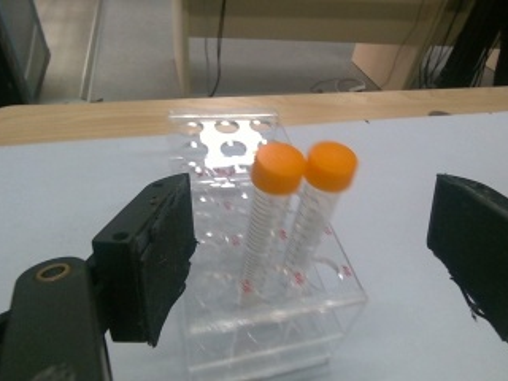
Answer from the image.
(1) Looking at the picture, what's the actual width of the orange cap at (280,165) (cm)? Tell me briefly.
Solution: The orange cap at (280,165) measures 1.8 cm across.
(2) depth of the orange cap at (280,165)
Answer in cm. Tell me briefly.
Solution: From the viewpoint of this photo, the orange cap at (280,165) is 13.1 cm away.
